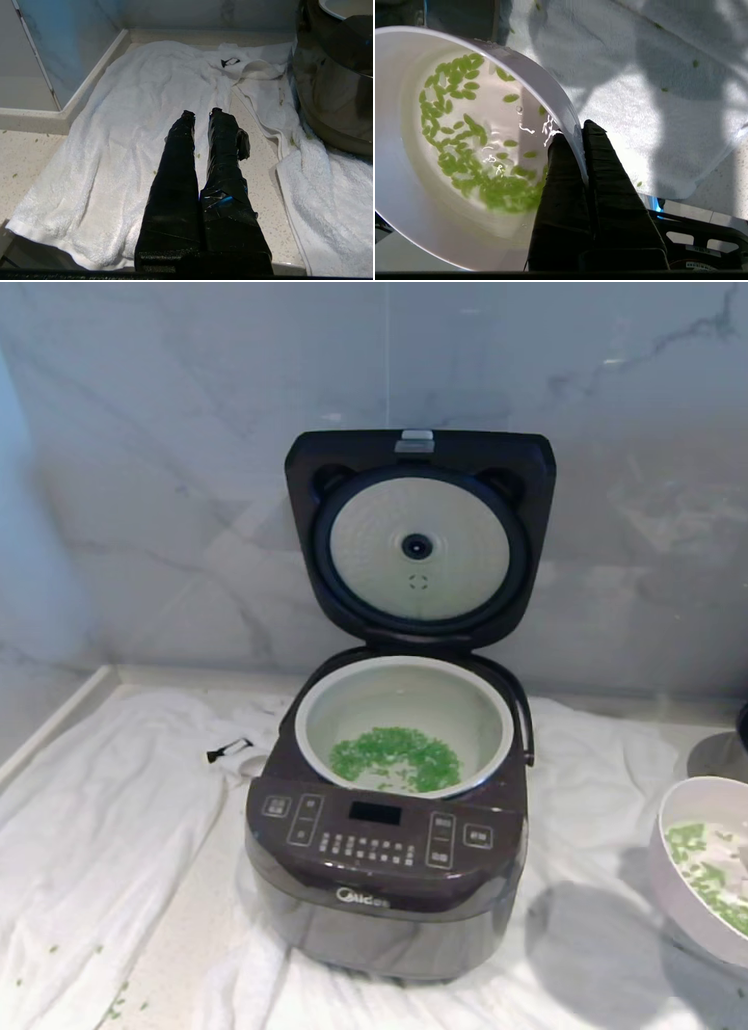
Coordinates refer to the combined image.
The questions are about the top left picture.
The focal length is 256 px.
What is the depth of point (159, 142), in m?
0.456
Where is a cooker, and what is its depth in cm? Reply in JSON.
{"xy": [353, 78], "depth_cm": 31.0}
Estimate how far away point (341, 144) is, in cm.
37.3
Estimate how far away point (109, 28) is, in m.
0.658
